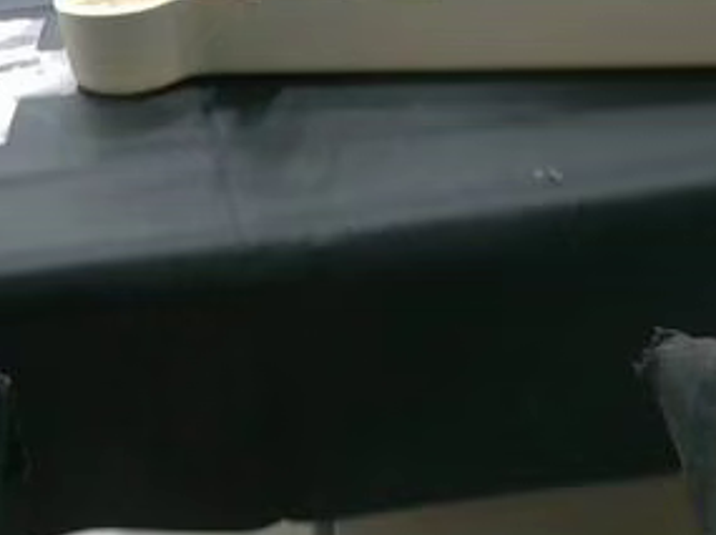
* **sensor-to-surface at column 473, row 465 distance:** 13.2 inches
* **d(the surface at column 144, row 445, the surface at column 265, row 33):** 6.8 inches
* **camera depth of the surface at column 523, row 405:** 13.1 inches
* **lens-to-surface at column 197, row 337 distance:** 12.4 inches
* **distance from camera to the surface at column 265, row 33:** 15.9 inches
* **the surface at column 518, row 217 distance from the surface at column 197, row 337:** 4.1 inches
